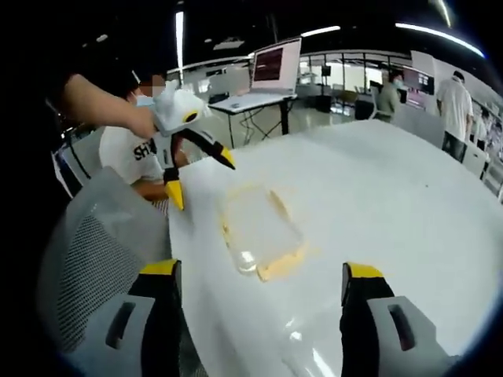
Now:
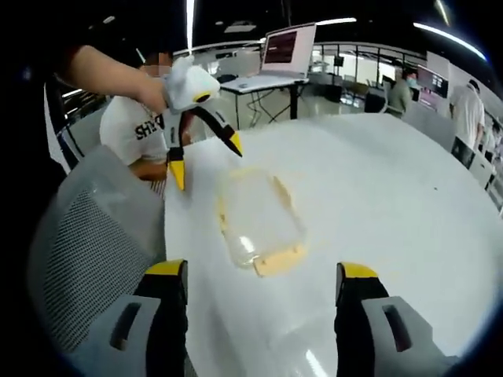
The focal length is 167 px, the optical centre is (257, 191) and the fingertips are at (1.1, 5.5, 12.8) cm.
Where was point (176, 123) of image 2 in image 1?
[167, 145]
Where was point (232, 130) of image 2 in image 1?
[221, 146]
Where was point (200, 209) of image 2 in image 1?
[202, 225]
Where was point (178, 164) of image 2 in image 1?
[175, 184]
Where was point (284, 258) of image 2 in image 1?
[284, 263]
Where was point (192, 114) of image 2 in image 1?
[180, 136]
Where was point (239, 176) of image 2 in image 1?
[237, 192]
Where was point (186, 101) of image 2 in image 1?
[176, 122]
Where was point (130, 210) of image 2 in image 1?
[135, 229]
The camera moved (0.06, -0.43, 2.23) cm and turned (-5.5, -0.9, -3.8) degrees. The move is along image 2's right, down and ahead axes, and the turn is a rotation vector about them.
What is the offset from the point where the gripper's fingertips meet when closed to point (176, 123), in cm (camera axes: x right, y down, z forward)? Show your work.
Same point in image 1: (167, 145)
Lens distortion: too large to triangulate
Depth by eye ≈ 22.8 cm
Right of the camera ≈ -13.0 cm
Down from the camera ≈ -10.8 cm
From the fingertips = (right, down, depth) - fingertips = (-13.0, -10.8, 22.8) - (1.1, 5.5, 12.8) = (-14.1, -16.3, 10.0) cm
Between the fingers? no
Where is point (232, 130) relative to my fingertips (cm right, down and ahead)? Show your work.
Same point in image 1: (221, 146)
Lens distortion: small
With the camera's turn undone = (221, 146) rotated by (5.5, 0.9, 3.8) degrees = (226, 126)
Disparity in x = 226 - 232 = -6 px, too small to triangulate
Depth by eye ≈ 29.3 cm
Right of the camera ≈ -4.8 cm
Down from the camera ≈ -11.2 cm
From the fingertips = (right, down, depth) - fingertips = (-4.8, -11.2, 29.3) - (1.1, 5.5, 12.8) = (-5.9, -16.7, 16.5) cm
Between the fingers? no
